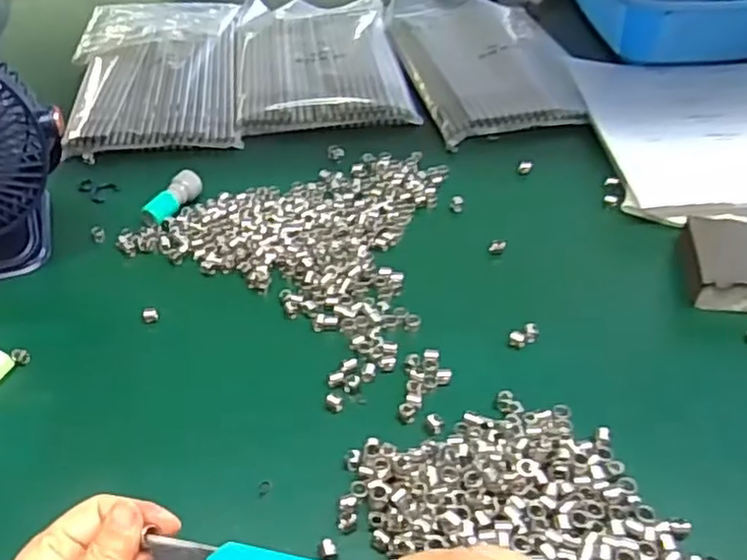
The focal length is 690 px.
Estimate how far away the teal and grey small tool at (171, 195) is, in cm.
59.7
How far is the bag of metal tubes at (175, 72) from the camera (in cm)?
78.0
